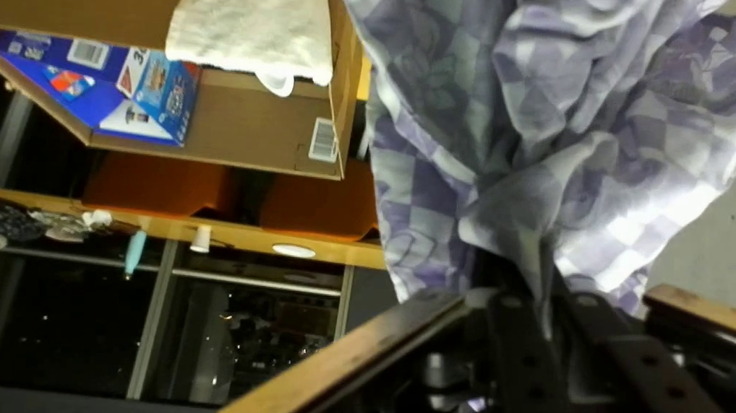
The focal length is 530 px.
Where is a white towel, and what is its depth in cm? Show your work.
Location: (252, 20)
Endpoints: (168, 30), (330, 30)
Apparent size = 330 - 168 = 162 px
True size ~ 18.7 cm
Depth = focal length * true size / apparent size = 530 * 18.7 / 162 = 61.2 cm
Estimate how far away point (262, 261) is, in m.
2.969
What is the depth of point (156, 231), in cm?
265.5
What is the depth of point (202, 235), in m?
2.616
